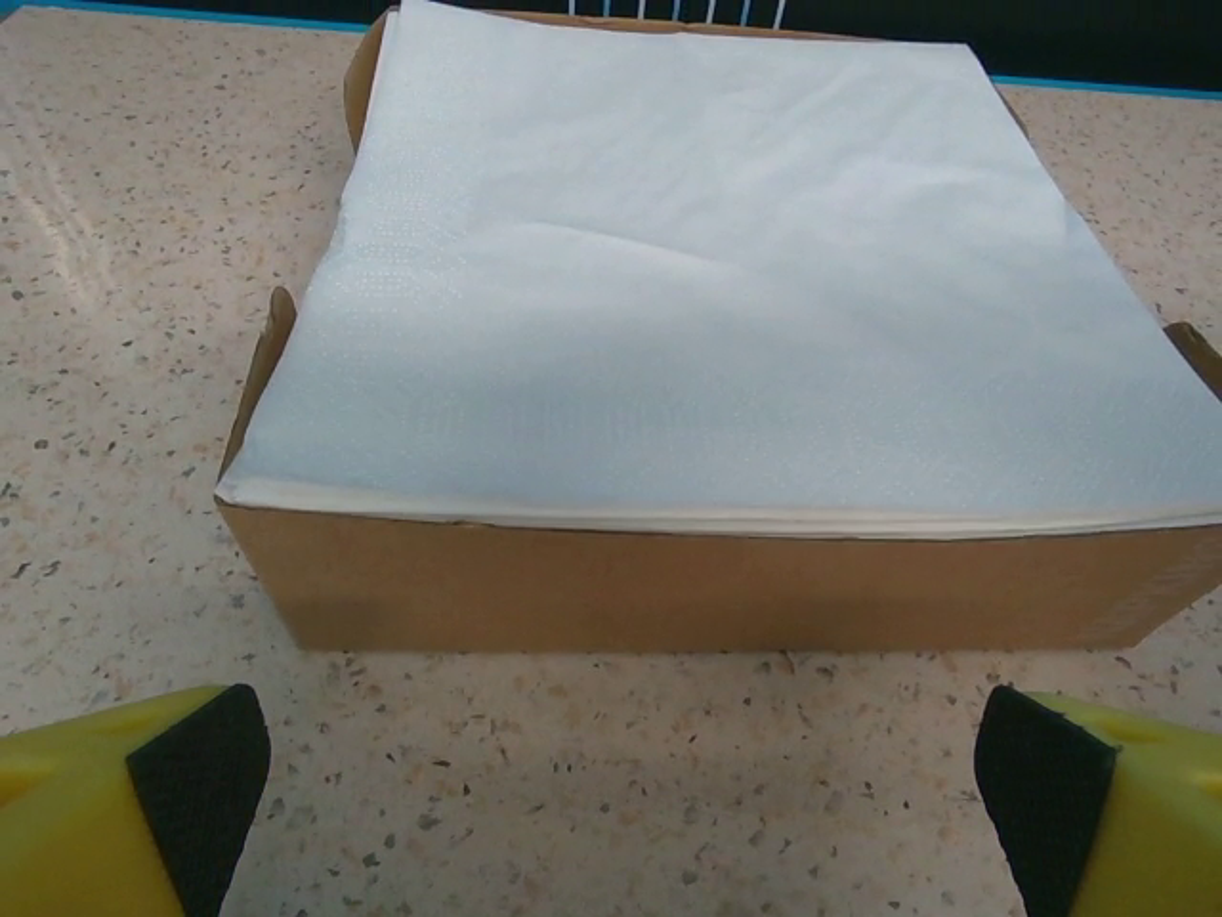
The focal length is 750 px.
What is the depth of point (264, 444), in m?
0.129
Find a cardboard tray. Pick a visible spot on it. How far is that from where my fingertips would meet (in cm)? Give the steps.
Where the fingertips would meet: pixel (621, 730), depth ≈ 9.3 cm
Cardboard tray: pixel (354, 581), depth ≈ 14.4 cm
Ahead = object depth − fingertip depth = 14.4 − 9.3 = 5.1 cm
Right of the fingertips ≈ -5.1 cm
Down from the fingertips ≈ -1.0 cm
Distance = √(ahead² + right² + down²) = √(5.1² + (-5.1)² + (-1.0)²) = 7.3 cm
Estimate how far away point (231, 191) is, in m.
0.275
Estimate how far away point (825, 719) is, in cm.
16.8
